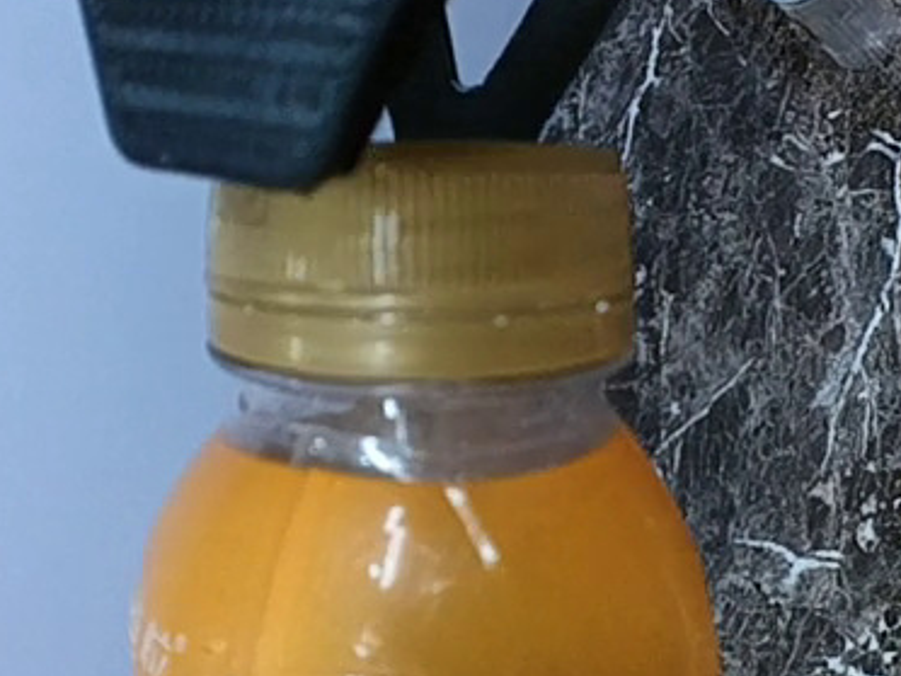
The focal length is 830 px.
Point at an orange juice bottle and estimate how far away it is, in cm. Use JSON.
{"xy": [425, 597], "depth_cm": 5.7}
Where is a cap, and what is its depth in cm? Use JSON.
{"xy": [458, 260], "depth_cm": 6.0}
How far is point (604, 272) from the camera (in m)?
0.07
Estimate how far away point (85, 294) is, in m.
0.57
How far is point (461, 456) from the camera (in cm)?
6.2
